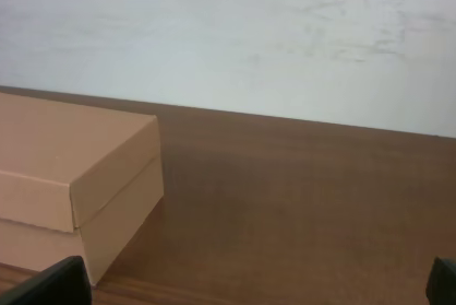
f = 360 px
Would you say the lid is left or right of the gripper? Left.
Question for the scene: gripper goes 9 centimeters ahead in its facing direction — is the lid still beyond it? Yes.
